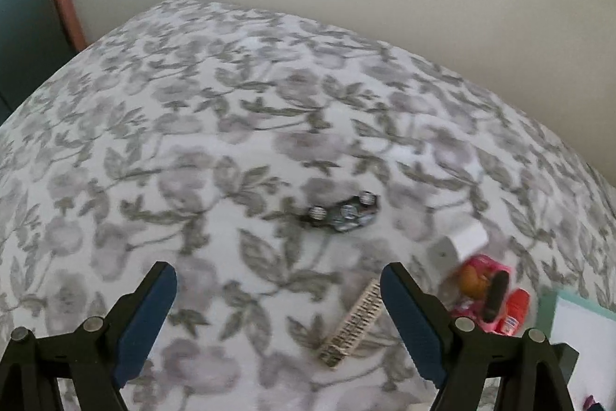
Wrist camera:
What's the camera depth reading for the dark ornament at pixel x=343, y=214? 23.0 centimetres
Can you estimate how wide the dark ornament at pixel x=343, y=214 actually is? 2.7 centimetres
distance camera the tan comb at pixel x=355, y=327 19.4 centimetres
